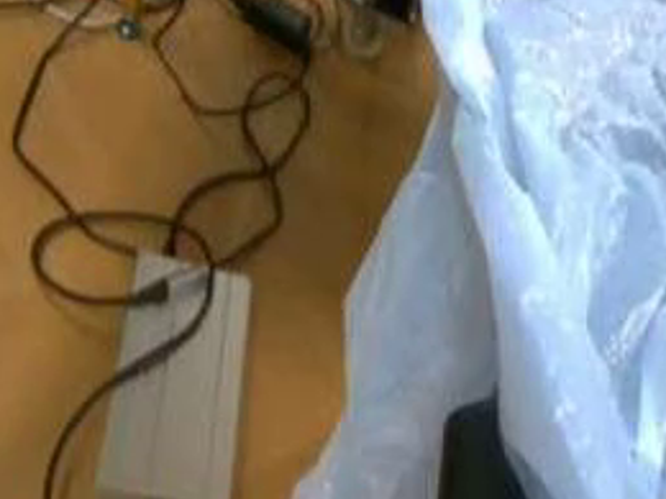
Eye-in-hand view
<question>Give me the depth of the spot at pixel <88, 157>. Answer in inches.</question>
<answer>45.7 inches</answer>
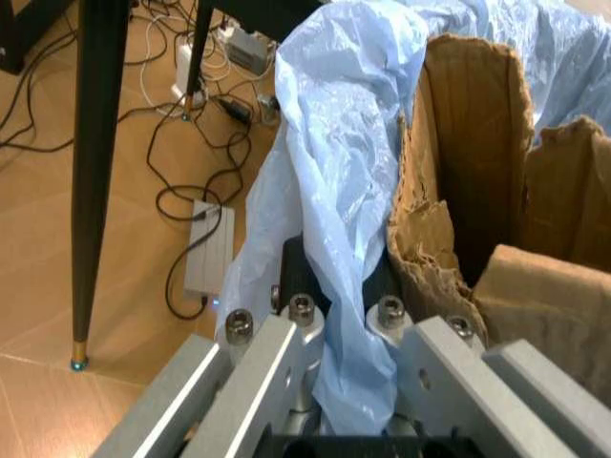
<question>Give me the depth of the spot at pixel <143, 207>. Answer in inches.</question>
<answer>37.6 inches</answer>
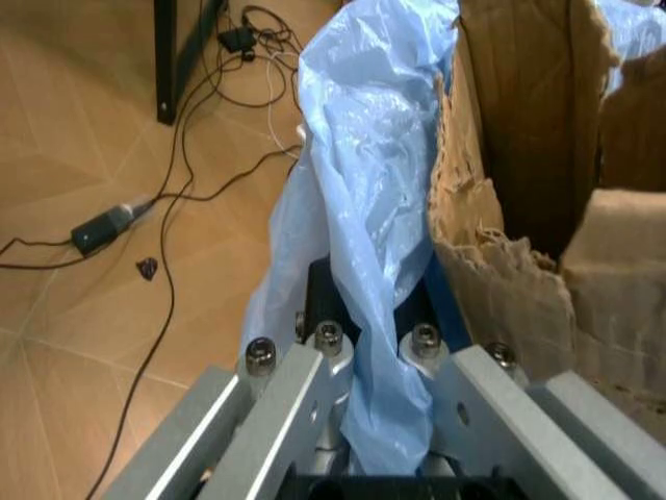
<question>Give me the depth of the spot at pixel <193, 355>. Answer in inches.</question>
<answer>33.8 inches</answer>
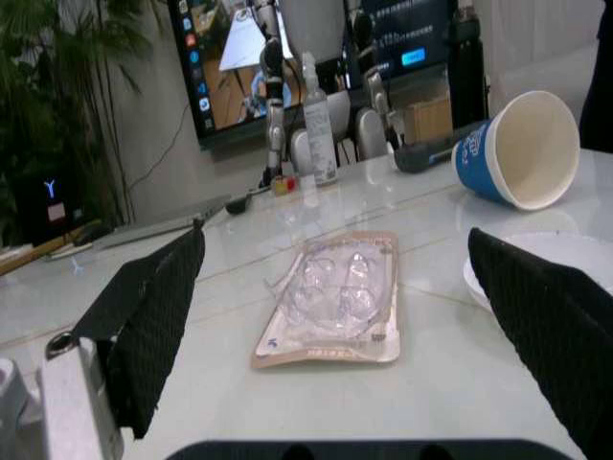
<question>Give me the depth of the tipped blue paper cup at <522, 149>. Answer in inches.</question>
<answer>12.8 inches</answer>
